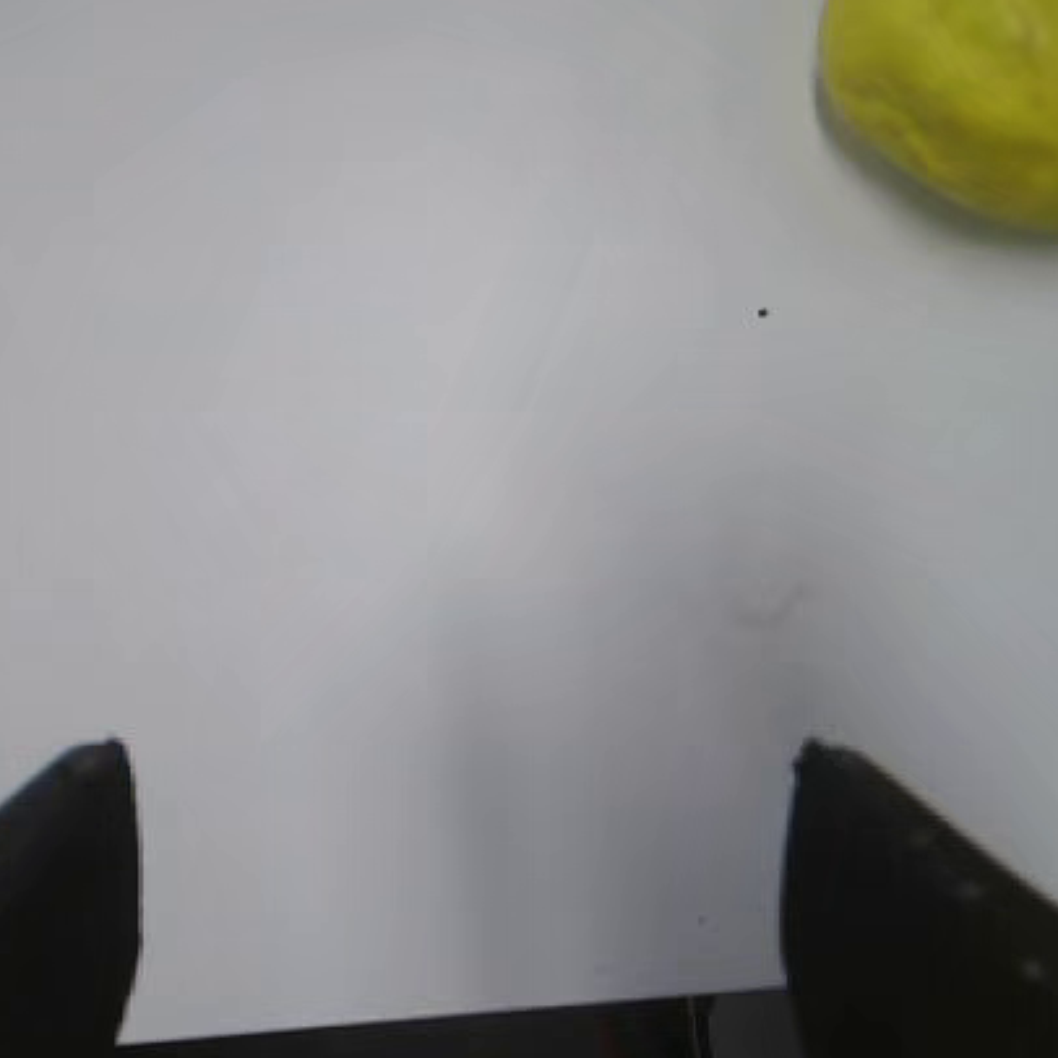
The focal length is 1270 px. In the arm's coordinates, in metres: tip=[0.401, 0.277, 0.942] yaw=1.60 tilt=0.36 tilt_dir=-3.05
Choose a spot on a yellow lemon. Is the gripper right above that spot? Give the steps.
Yellow lemon: pixel (1033, 61)
Where the gripper would land: (466, 643)
Error right in the image: about 0.105 m
Error up in the image: about 0.116 m
Image right, in the arm's axes = (cos(yaw), sin(yaw)) = (cos(1.60), sin(1.60)) = (-0.029, 1.000)
Image up, in the arm's axes = (-sin(yaw), cos(yaw)) = (-1.000, -0.029)
Move = error right * image right + error up * image up = 0.105 * (-0.029, 1.000) + 0.116 * (-1.000, -0.029) = (-0.119, 0.102) m
Target = tip + move = (0.401, 0.277) + (-0.119, 0.102) = (0.282, 0.379) m
Distance to move = sqrt((-0.119)^2 + 0.102^2) = 0.157 m
Lined up (within 0.02 m)? 0.157 >= 0.02, so no
